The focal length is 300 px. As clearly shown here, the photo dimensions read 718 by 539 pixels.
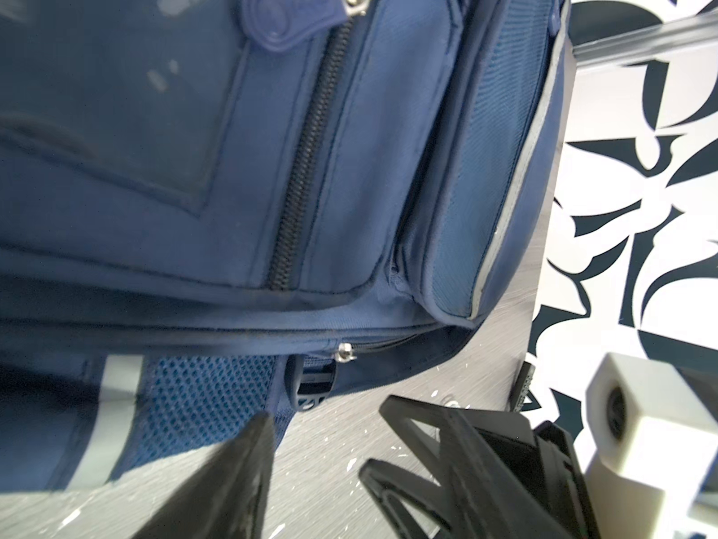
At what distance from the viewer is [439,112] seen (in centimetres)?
11.9

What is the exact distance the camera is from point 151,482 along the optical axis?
151 mm

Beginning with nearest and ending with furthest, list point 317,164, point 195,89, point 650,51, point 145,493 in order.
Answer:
1. point 195,89
2. point 317,164
3. point 145,493
4. point 650,51

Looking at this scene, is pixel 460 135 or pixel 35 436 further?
pixel 460 135

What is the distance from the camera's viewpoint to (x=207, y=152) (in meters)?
0.07

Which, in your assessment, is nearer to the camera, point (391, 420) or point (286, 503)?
point (391, 420)

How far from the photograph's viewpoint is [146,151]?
0.07 meters

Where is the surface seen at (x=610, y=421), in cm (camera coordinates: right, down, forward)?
(9.3, 5.3, 11.6)

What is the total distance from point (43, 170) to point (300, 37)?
65 mm

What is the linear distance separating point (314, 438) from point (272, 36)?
237 millimetres

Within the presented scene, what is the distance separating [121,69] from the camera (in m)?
0.06

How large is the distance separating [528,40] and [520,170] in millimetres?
75

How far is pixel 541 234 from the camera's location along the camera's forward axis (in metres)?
0.64

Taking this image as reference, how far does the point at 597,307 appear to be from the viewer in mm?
628

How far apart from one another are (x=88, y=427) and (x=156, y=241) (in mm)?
56

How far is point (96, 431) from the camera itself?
8.3 cm

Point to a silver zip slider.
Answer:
(345,352)

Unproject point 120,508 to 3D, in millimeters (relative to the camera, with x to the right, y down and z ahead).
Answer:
(-114, 107, 142)
